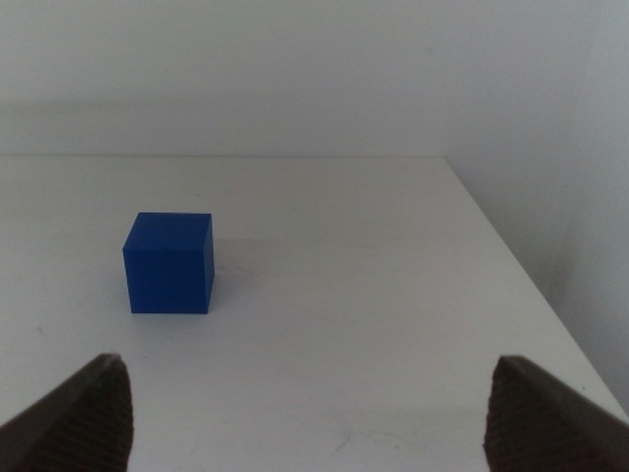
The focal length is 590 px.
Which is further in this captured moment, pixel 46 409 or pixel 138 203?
pixel 138 203

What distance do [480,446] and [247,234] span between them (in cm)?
26.3

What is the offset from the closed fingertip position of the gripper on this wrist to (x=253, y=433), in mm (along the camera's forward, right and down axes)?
(197, -33, 74)

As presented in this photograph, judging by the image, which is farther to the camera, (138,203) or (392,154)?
(392,154)

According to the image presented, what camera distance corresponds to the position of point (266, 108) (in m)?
0.637

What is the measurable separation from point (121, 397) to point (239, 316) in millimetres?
301

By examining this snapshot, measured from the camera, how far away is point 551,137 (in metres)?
0.680

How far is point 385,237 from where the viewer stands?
0.513m

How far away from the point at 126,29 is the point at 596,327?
0.568 m

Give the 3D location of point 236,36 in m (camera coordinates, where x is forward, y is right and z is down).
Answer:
(0.599, -0.079, -0.203)

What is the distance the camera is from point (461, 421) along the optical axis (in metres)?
0.333

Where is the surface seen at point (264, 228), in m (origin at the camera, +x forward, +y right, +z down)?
(0.515, -0.044, -0.006)

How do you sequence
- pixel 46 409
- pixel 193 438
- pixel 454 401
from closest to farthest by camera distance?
1. pixel 46 409
2. pixel 193 438
3. pixel 454 401

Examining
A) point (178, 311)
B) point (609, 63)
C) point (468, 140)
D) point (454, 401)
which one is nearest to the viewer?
point (454, 401)

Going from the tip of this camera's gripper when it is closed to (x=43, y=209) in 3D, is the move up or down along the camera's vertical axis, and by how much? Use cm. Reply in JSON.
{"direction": "up", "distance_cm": 5.6}

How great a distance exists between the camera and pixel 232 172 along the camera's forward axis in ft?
2.027

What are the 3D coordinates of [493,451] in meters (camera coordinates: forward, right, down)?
(0.119, 0.035, 0.042)

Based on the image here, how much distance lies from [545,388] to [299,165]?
55.6 cm

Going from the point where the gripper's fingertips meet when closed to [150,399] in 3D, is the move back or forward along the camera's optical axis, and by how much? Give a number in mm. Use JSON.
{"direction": "forward", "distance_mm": 214}

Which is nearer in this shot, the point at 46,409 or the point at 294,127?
the point at 46,409

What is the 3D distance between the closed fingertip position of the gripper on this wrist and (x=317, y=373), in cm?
24.7

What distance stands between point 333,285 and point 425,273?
0.247ft

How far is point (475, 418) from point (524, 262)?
464 millimetres

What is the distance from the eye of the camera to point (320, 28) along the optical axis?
1.975ft

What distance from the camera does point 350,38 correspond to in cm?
61.0

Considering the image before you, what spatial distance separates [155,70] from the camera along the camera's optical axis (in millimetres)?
608

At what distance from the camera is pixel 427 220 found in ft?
1.794
